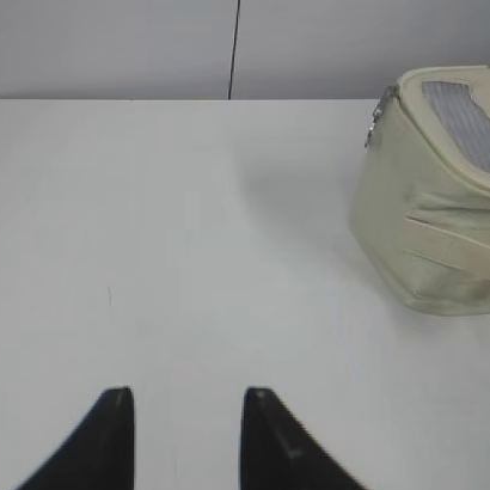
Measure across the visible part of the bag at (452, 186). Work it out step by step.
Real size ≈ 15.4 cm
Edges: (452, 67), (452, 314)
Apparent size = 314 - 67 = 247 px
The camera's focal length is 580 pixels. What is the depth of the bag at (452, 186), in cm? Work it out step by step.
Depth = focal length × real size / apparent size = 580 × 15.4 / 247 = 36.2 cm
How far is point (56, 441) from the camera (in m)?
0.315
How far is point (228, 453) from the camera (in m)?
0.313
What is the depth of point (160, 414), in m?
0.329
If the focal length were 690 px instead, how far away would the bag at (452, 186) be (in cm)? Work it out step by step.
Depth = focal length × real size / apparent size = 690 × 15.4 / 247 = 43.0 cm
